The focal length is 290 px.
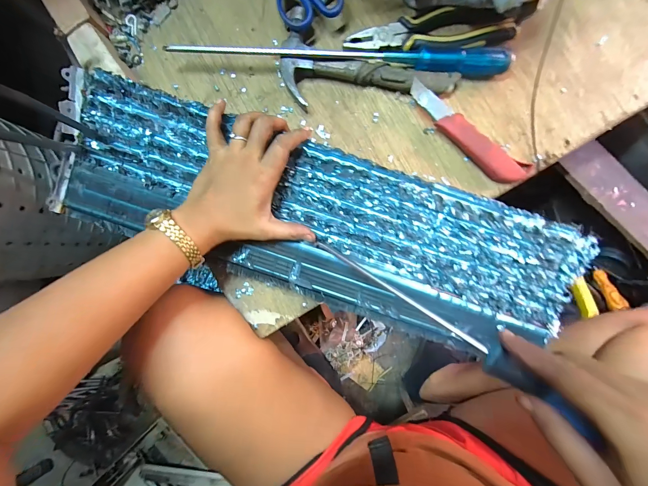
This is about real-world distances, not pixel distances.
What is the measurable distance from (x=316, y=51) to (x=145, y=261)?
0.291 meters

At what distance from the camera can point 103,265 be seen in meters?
0.229

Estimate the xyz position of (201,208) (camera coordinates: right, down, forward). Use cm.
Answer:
(-12.0, -3.3, 28.0)

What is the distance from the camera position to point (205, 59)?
14.17 inches

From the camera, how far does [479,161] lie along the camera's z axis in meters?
0.330

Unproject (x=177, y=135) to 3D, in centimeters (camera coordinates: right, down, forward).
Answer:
(-15.9, -11.7, 31.2)

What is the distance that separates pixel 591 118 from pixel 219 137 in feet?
1.369

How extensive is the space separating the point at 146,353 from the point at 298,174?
0.242 meters

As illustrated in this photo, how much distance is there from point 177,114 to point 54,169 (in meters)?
0.152

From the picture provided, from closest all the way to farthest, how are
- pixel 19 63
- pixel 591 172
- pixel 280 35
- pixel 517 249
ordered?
1. pixel 517 249
2. pixel 280 35
3. pixel 591 172
4. pixel 19 63

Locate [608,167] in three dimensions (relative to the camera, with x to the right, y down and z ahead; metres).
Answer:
(0.435, -0.115, 0.440)

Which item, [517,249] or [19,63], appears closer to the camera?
[517,249]

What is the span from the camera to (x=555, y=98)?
1.094 feet

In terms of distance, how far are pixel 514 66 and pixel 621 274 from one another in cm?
45.6

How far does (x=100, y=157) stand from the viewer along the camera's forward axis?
1.044 ft

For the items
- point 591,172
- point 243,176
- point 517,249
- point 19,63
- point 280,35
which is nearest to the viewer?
point 243,176

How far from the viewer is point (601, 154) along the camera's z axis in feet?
1.476

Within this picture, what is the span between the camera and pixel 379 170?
1.020ft

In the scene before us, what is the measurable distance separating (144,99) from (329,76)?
20.5 cm

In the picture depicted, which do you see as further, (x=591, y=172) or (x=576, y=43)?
(x=591, y=172)

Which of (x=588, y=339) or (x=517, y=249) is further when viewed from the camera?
(x=588, y=339)

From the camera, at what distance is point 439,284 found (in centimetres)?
32.8

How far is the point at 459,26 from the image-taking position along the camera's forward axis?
0.335 m
